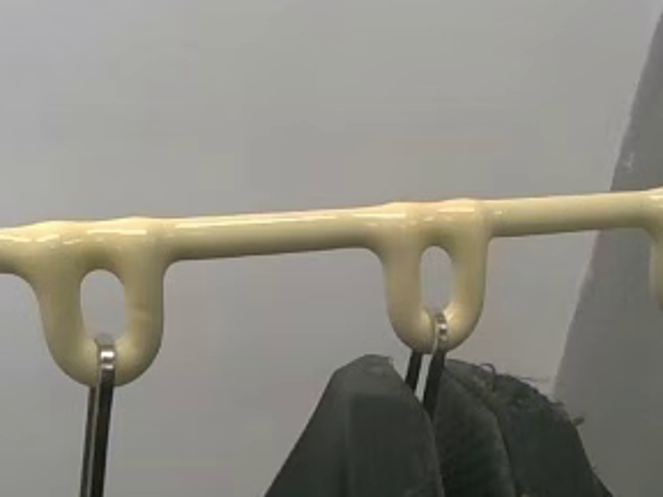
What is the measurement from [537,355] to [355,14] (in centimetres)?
33.4

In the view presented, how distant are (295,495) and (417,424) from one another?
12 millimetres

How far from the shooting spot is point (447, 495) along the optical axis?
0.078 m

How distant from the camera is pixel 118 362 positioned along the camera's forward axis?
0.111 metres

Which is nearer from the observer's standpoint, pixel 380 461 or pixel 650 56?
pixel 380 461

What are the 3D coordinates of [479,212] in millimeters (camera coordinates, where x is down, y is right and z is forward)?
(-5, 19, 121)

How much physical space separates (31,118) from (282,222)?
0.477 meters

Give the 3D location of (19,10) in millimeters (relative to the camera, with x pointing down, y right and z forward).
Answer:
(-134, -178, 531)

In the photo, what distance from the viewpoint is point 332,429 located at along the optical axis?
8.1 cm

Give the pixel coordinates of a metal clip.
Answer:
(433, 360)

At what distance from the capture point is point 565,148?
0.700 m

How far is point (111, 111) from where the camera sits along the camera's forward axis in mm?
569

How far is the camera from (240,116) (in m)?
0.601

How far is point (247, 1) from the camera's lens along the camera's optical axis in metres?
0.575

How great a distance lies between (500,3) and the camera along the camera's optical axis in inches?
25.31

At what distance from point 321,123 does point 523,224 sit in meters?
0.504
